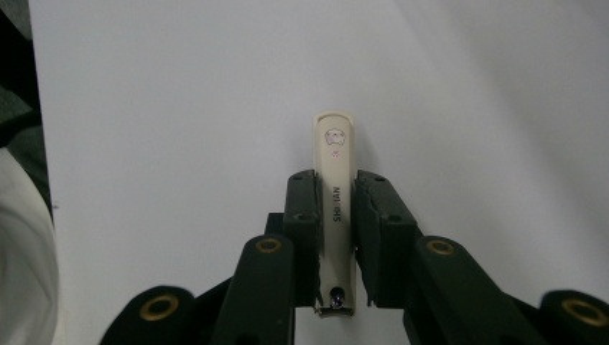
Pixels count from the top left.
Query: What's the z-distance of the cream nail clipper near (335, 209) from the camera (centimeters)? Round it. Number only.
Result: 9
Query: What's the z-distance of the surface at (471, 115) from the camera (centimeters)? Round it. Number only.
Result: 14
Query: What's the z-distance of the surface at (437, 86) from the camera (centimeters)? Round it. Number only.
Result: 14
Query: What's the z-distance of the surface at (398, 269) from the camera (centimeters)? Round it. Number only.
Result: 7
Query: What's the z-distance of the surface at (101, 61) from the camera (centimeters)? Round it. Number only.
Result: 16
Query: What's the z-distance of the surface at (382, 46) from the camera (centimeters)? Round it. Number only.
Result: 15
